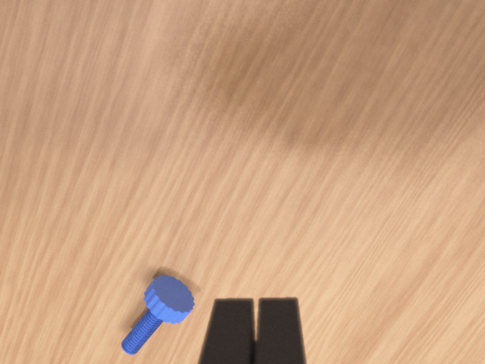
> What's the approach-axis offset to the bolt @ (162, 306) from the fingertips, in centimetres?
The fingertips would draw level with the bolt @ (162, 306) after a forward move of 8.2cm.
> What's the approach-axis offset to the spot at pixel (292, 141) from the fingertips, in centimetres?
The fingertips would draw level with the spot at pixel (292, 141) after a forward move of 10.1cm.
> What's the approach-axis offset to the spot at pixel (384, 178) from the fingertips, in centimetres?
The fingertips would draw level with the spot at pixel (384, 178) after a forward move of 10.2cm.
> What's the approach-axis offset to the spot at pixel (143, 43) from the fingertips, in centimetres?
The fingertips would draw level with the spot at pixel (143, 43) after a forward move of 9.9cm.
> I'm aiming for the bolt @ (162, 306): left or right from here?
To reach the bolt @ (162, 306), the hand has to go left.
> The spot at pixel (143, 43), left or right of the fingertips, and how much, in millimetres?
The left-right offset of the spot at pixel (143, 43) with respect to the end effector is 41mm left.
